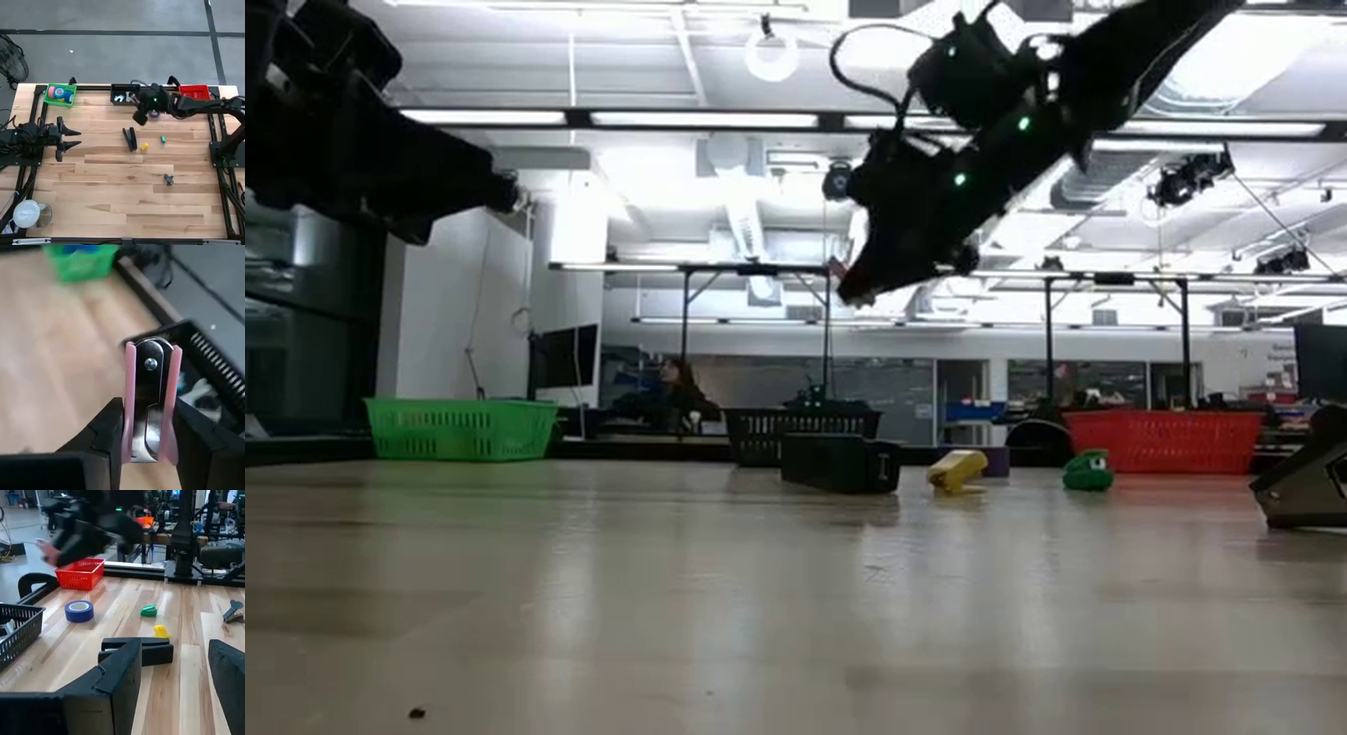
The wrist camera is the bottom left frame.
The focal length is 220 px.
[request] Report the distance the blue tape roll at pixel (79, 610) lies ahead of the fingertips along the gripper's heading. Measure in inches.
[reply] Still 13.9 in.
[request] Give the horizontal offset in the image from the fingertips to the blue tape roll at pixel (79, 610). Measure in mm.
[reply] It's 177 mm left.
